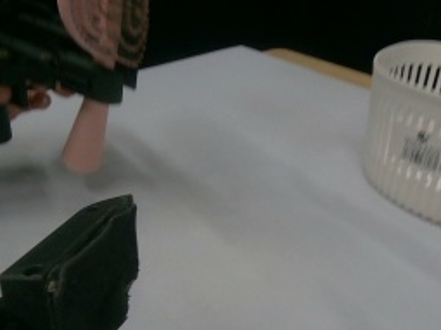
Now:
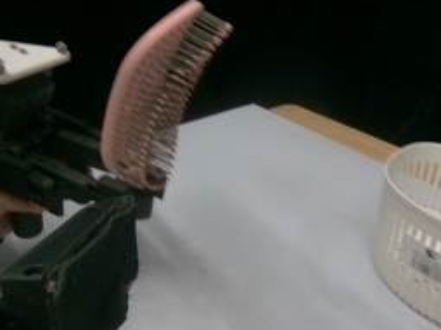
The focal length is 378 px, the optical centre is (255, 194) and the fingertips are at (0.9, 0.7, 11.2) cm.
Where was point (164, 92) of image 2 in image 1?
out of view
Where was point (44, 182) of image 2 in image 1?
out of view
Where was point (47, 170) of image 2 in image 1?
[4, 44]
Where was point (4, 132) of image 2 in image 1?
out of view
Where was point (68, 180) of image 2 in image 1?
[27, 55]
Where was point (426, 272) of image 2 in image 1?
[417, 160]
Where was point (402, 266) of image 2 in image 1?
[392, 163]
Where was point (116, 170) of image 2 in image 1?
[81, 39]
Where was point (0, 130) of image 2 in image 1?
out of view
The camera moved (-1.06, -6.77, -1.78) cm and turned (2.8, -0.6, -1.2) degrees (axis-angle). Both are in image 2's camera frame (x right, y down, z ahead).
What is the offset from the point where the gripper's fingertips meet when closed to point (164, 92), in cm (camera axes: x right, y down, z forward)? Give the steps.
Match in image 1: out of view, so can't triangulate
Depth by eye: about 21.1 cm
Right of the camera = (x - centre x) * depth / focal length = (164 - 255) * 21.1 / 378 = -5.1 cm
Down from the camera = (y - centre y) * depth / focal length = (92 - 194) * 21.1 / 378 = -5.7 cm
From the fingertips = (right, down, depth) - fingertips = (-5.1, -5.7, 21.1) - (0.9, 0.7, 11.2) = (-6.0, -6.4, 9.9) cm
If I closed now, would that point be between the fingertips? no
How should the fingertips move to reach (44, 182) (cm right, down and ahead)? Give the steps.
Match in image 1: out of view, so can't triangulate
Depth by eye: about 24.2 cm
Right of the camera: about -13.7 cm
Down from the camera: about -0.8 cm
From the fingertips = (right, down, depth) - fingertips = (-13.7, -0.8, 24.2) - (0.9, 0.7, 11.2) = (-14.6, -1.5, 13.0) cm
If I closed now, would that point be between the fingertips? no
